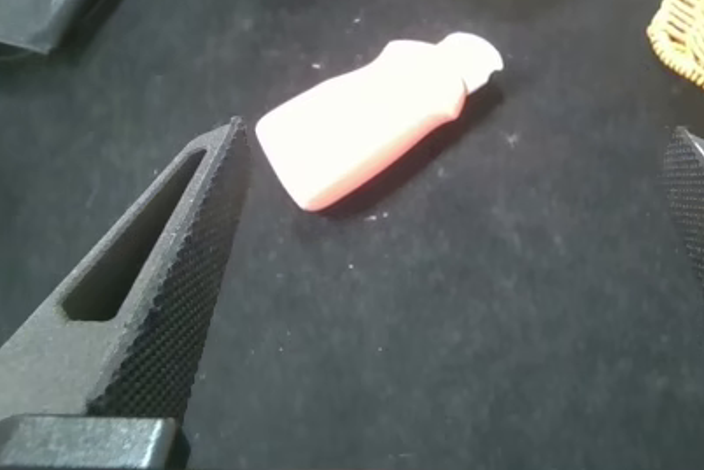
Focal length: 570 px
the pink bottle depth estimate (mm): 255
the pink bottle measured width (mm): 45
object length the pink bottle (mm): 117
